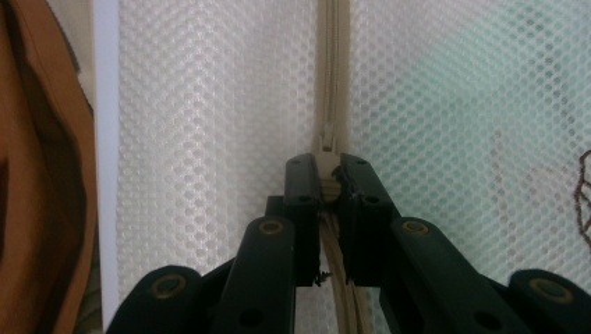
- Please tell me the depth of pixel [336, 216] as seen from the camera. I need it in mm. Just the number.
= 92
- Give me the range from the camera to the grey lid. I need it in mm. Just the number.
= No grey lid visible
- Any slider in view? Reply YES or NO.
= YES
